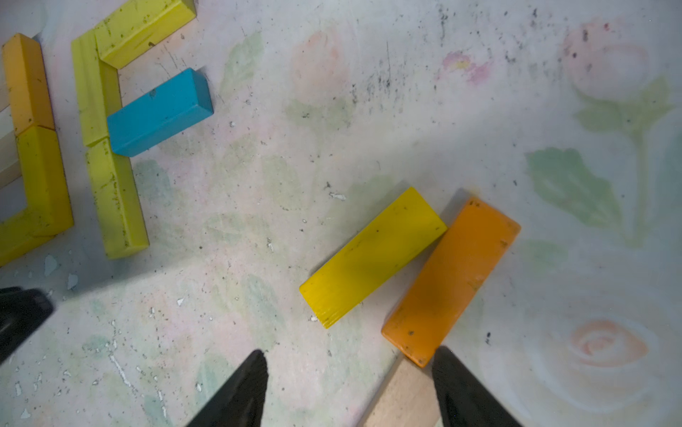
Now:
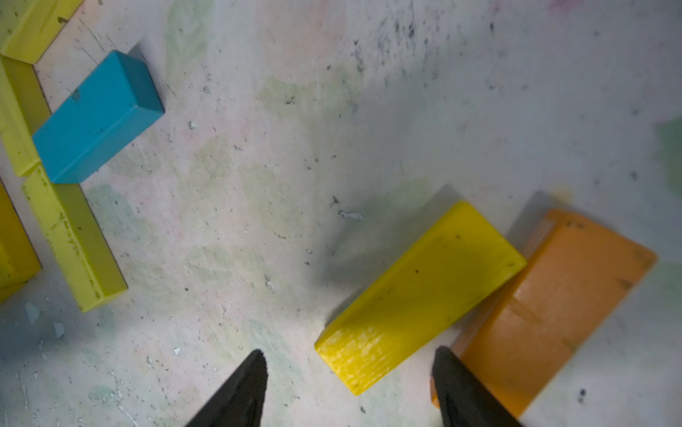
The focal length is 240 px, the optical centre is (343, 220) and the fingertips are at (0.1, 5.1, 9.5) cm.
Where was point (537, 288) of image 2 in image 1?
[454, 246]
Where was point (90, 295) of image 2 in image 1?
[119, 244]
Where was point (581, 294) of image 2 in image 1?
[479, 250]
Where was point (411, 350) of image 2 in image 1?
[370, 290]
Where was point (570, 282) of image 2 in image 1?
[472, 242]
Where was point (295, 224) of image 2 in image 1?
[297, 200]
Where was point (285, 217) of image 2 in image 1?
[290, 194]
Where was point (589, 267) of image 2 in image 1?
[483, 232]
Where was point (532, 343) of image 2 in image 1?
[450, 285]
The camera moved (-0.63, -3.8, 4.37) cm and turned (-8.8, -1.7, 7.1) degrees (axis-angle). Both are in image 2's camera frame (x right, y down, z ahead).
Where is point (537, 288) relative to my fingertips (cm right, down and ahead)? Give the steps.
Match in image 1: (454, 246)
Lens distortion: small
Without the rotation = (454, 246) rotated by (8.8, 1.7, -7.1) degrees = (463, 195)
Shift in y = 195 - 288 = -93 px
Pixels from centre = 195 - 220 = -25 px
Depth = (focal length * move down - pixels from centre * move ahead) / shift = (240 * (-3.8) - (-25) * 4.37) / (-93) = (-912 - (-109.25)) / (-93) = -802.75 / (-93) = 8.6 cm
Right of the camera = (x - centre x) * depth / focal length = (537 - 343) * 8.6 / 240 = 7.0 cm
Down from the camera = (y - centre y) * depth / focal length = (288 - 220) * 8.6 / 240 = 2.4 cm
Offset = (right, down, depth) - fingertips = (7.0, 2.4, 8.6) - (0.1, 5.1, 9.5) = (6.9, -2.7, -0.9) cm
Between the fingers? no
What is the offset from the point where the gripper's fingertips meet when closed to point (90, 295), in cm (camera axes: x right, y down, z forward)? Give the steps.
Match in image 1: (119, 244)
Lens distortion: small
Without the rotation = (119, 244) rotated by (8.8, 1.7, -7.1) degrees = (137, 233)
Shift in y = 233 - 295 = -62 px
Pixels from centre = 233 - 220 = 13 px
Depth = (focal length * move down - pixels from centre * move ahead) / shift = (240 * (-3.8) - 13 * 4.37) / (-62) = (-912 - 56.81) / (-62) = -968.81 / (-62) = 15.6 cm
Right of the camera ≈ -16.6 cm
Down from the camera ≈ 4.5 cm
Offset = (right, down, depth) - fingertips = (-16.6, 4.5, 15.6) - (0.1, 5.1, 9.5) = (-16.7, -0.6, 6.1) cm
Between the fingers? no
